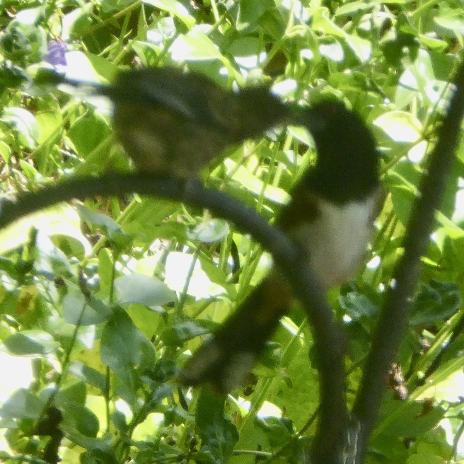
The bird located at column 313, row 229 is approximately 6 centimeters in width.
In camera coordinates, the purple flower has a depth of 62 centimeters.
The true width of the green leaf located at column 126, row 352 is 3 centimeters.
